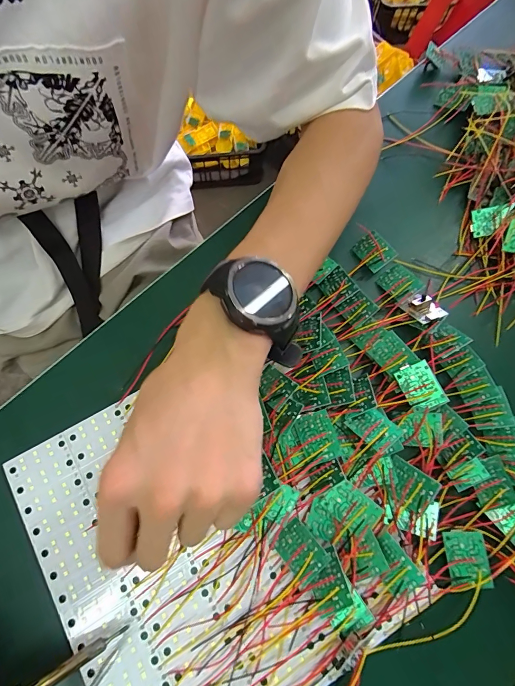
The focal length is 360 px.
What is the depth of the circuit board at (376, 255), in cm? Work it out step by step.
Edges: (360, 238), (385, 265)
Actual size ≈ 3.4 cm
Size in the image = √((385 - 360)² + (265 - 238)²) = 37 px
Distance from the camera = focal length · actual size / size in the image = 360 · 3.4 / 37 = 33.1 cm
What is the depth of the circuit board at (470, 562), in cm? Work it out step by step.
Edges: (472, 531), (484, 588)
Actual size ≈ 4.2 cm
Size in the image = √((484 - 472)² + (588 - 531)²) = 58 px
Distance from the camera = focal length · actual size / size in the image = 360 · 4.2 / 58 = 26.1 cm
